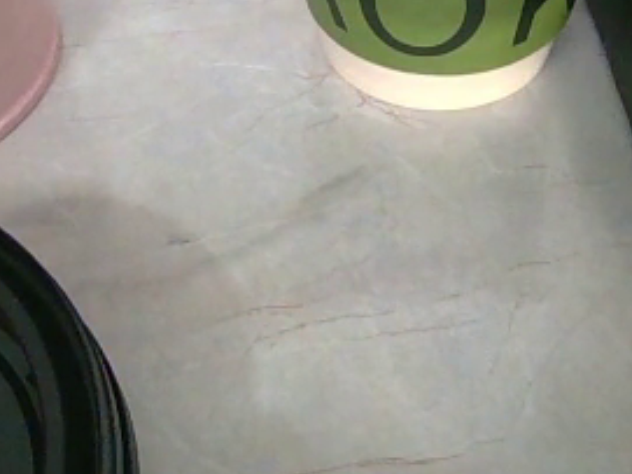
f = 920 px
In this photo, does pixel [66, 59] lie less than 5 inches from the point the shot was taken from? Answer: Nope
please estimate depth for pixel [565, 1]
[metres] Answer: 0.204 metres
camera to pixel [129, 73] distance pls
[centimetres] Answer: 23.3 centimetres
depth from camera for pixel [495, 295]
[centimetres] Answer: 19.0 centimetres
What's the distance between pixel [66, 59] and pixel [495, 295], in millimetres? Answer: 127 millimetres
